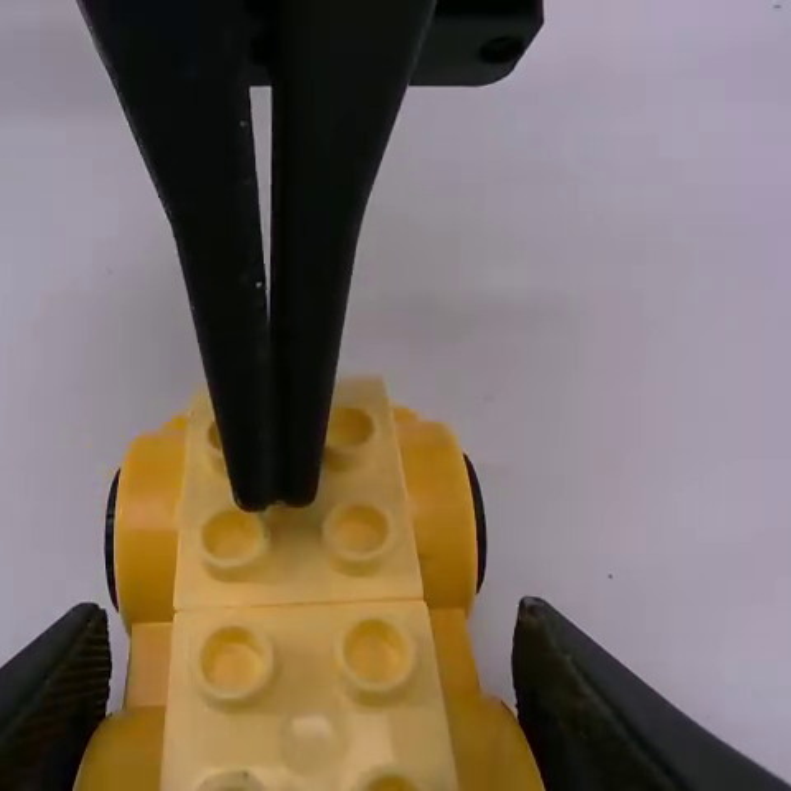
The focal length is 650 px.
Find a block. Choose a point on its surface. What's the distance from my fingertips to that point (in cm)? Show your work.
Where the fingertips would meet: at (309, 640), depth ≈ 9.5 cm
Block: at (312, 696), depth ≈ 6.8 cm
Ahead = object depth - fingertip depth = 6.8 - 9.5 = -2.7 cm
Right of the fingertips ≈ 0.0 cm
Down from the fingertips ≈ -0.4 cm
Total distance = sqrt(ahead^2 + right^2 + down^2) = sqrt((-2.7)^2 + 0.0^2 + (-0.4)^2) = 2.7 cm
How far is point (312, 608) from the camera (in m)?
0.07
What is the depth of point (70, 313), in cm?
17.0
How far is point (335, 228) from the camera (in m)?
0.07
